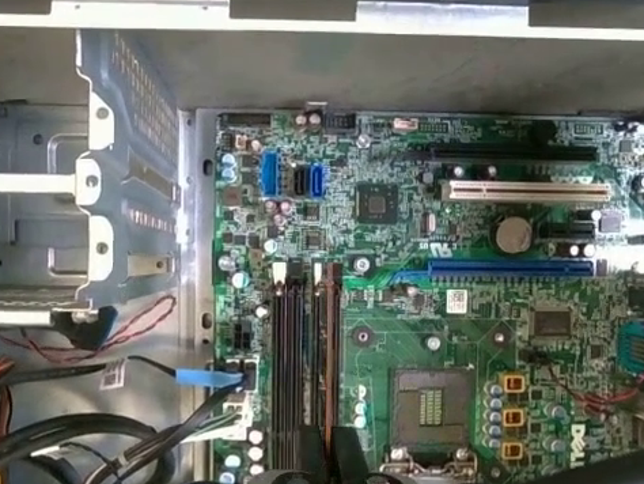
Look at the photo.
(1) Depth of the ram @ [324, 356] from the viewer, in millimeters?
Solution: 284
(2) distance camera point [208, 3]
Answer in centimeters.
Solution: 13.8
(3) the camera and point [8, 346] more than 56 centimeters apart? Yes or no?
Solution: No
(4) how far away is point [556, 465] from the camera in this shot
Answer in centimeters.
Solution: 30.0
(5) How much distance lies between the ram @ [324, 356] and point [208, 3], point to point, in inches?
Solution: 7.6
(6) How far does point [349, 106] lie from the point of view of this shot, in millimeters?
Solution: 289
